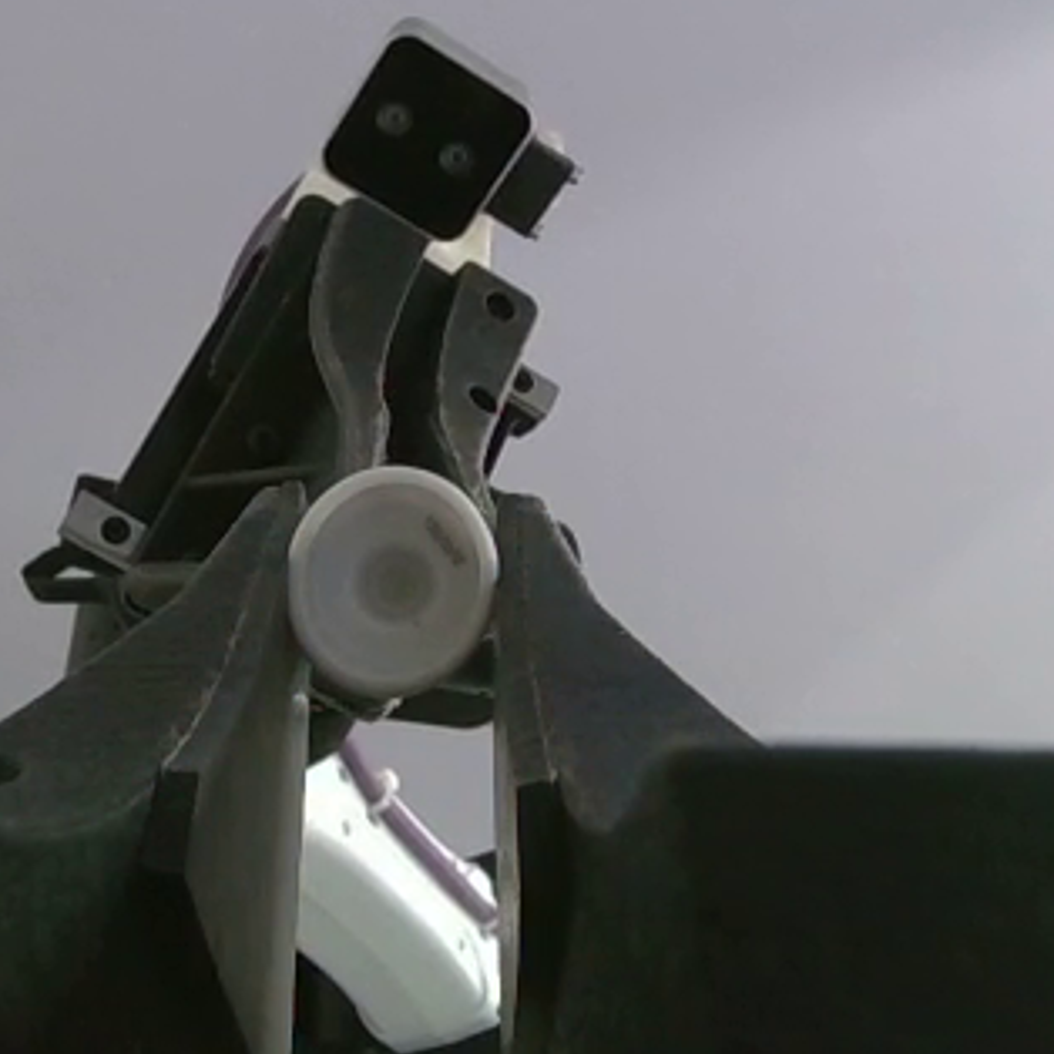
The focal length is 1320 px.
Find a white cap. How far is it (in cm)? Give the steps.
Location: (391, 555)
Edges: (392, 468), (392, 696)
Size in the image = 696 - 468 = 228 px
Actual size: about 2.0 cm
Depth = focal length * actual size / size in the image = 1320 * 2.0 / 228 = 11.6 cm
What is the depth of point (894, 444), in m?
0.853
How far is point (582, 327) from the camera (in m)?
0.804
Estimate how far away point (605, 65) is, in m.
0.765
